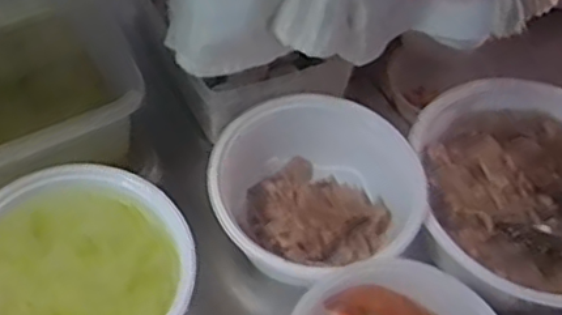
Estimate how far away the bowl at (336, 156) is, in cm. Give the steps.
Opposite edges: (207, 190), (426, 190)
Physical size: about 19.5 cm
Size in the image = 426 - 207 = 219 px
Focal length: about 750 px
Distance = focal length * physical size / size in the image = 750 * 19.5 / 219 = 66.8 cm
